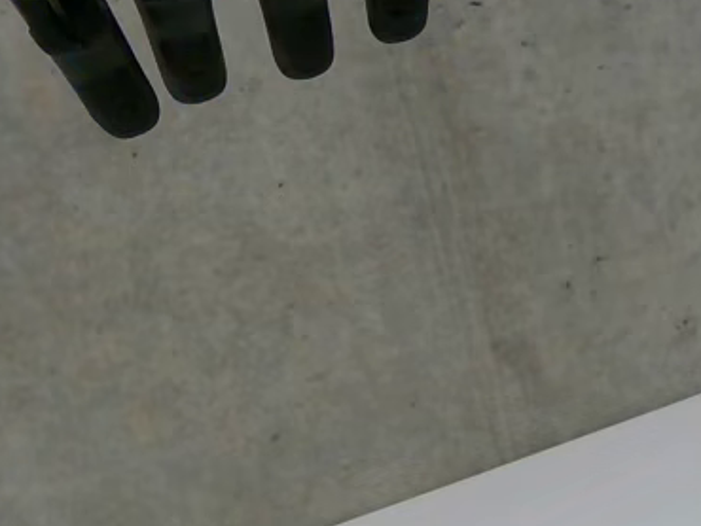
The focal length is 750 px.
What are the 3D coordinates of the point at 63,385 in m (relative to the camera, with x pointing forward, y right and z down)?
(0.655, -0.245, 0.106)

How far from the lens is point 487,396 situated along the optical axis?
70.4cm

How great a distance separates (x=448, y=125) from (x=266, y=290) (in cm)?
22.1

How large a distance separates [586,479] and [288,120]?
0.410m

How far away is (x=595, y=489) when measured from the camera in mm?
614

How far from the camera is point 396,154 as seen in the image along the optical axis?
0.673m

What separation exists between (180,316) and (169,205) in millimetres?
97

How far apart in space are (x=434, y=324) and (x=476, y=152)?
164mm

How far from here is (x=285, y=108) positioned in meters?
0.658

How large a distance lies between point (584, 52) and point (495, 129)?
0.368 feet

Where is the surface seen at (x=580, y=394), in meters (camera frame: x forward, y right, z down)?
(0.716, 0.229, 0.131)

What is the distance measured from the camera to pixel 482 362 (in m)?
0.700

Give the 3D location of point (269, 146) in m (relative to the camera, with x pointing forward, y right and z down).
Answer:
(0.659, -0.068, -0.100)

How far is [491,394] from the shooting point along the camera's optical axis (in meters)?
0.704

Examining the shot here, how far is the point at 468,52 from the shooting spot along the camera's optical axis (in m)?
0.673

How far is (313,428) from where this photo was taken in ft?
2.248

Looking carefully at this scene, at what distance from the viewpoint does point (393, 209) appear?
26.67 inches

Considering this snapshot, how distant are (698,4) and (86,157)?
575 millimetres
